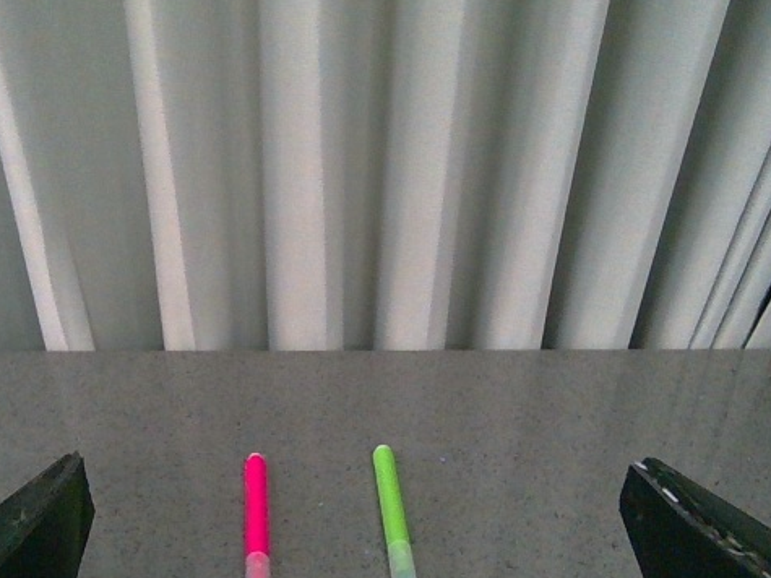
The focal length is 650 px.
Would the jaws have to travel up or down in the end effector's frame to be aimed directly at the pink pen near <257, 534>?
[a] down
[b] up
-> [a] down
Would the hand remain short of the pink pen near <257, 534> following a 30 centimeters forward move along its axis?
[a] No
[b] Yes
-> [a] No
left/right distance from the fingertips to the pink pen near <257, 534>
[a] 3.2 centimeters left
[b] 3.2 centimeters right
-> [a] 3.2 centimeters left
